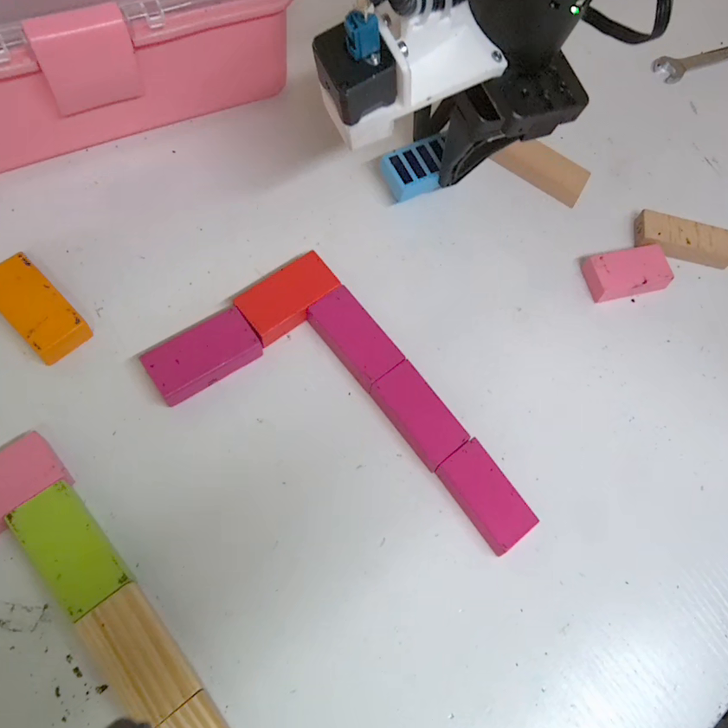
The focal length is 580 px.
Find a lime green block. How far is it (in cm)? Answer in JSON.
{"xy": [75, 560], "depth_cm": 27.4}
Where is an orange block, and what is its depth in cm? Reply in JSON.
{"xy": [18, 289], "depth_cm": 31.4}
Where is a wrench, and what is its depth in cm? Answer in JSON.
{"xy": [670, 66], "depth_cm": 50.6}
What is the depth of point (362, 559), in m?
0.314
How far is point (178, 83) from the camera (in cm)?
35.9
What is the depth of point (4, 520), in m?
0.277
